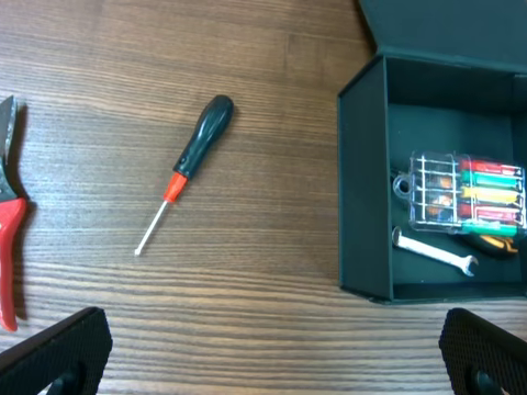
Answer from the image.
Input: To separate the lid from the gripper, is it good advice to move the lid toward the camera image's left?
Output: No
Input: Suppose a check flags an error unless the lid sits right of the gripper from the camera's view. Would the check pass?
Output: Yes
